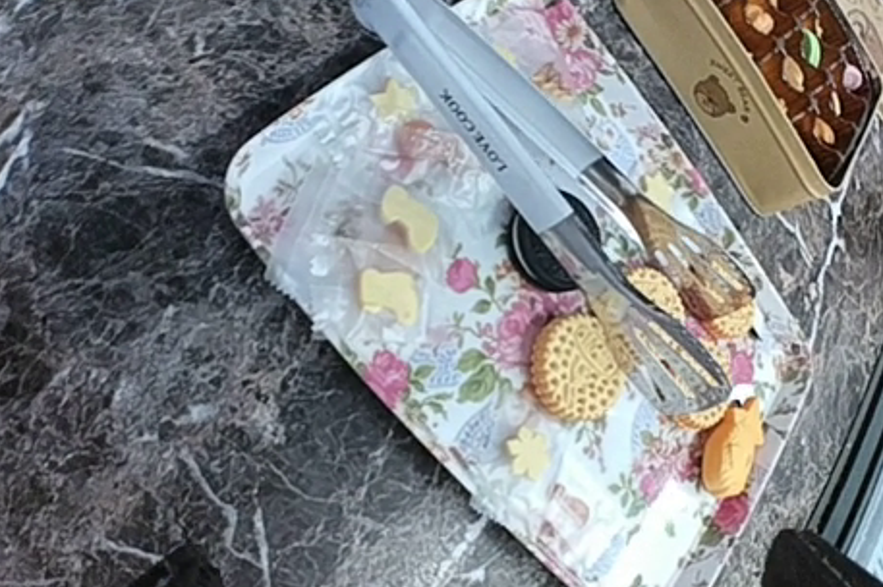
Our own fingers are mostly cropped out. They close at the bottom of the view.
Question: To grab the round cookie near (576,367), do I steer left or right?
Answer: Right.

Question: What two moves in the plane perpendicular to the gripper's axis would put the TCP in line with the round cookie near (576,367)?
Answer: Right by 1.4 inches, down by 3.2 inches.

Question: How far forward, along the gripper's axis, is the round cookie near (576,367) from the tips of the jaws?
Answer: Roughly 6.7 inches.

